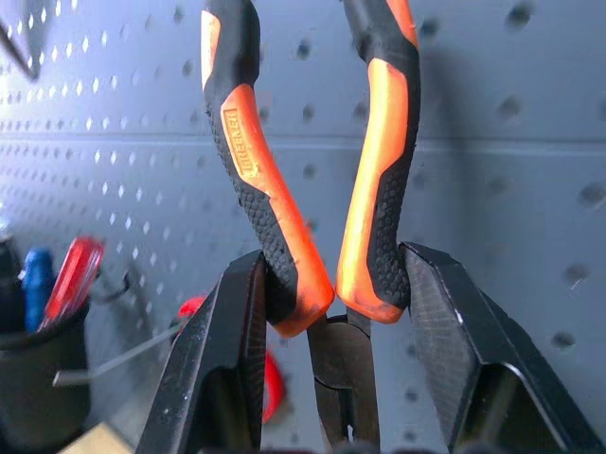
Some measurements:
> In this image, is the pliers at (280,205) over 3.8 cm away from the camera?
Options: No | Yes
Yes
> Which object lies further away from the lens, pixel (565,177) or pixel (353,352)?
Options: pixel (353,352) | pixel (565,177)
pixel (565,177)
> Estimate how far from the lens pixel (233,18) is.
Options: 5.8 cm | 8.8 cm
8.8 cm
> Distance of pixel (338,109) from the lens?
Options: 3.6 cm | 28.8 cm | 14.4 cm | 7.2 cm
14.4 cm
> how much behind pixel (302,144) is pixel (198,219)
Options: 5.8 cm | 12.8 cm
5.8 cm
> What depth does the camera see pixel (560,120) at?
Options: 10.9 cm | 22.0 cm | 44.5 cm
10.9 cm
